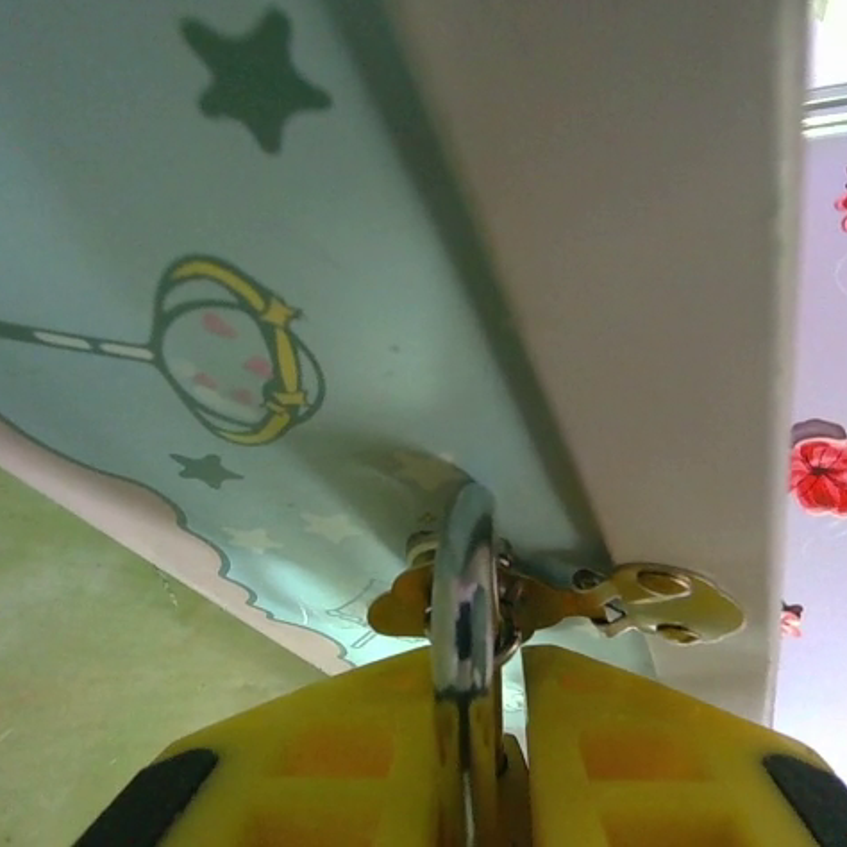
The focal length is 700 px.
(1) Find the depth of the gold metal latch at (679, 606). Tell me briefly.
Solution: That's 85 mm.
